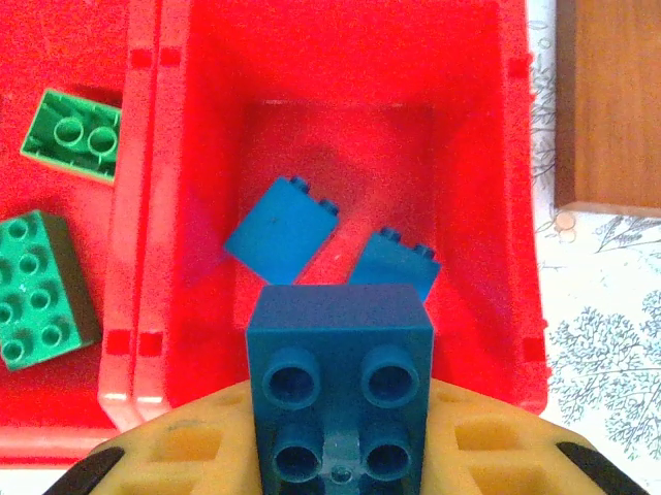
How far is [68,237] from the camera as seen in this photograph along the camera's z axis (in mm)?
192

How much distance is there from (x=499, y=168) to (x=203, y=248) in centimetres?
10.4

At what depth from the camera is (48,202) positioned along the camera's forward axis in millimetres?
196

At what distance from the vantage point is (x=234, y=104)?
18.3 cm

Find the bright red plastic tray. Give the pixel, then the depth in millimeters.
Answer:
(520,206), 124 millimeters

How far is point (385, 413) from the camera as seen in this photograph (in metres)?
0.069

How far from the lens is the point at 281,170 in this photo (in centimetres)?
20.0

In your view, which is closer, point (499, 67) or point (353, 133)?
point (499, 67)

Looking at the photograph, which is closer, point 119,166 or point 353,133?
point 119,166

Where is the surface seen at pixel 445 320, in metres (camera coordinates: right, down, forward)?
(0.051, 0.033, 0.182)

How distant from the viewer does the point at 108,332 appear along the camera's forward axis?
0.380 ft

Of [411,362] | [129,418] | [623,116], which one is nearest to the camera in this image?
[411,362]

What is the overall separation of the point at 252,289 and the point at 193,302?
2.30 inches

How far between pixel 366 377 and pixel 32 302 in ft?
0.560

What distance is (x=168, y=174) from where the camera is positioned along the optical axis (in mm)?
121

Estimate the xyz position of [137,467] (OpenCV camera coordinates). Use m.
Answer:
(-0.028, 0.032, 0.058)

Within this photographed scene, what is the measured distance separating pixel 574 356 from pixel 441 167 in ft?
0.372

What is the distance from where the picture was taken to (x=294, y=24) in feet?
0.480
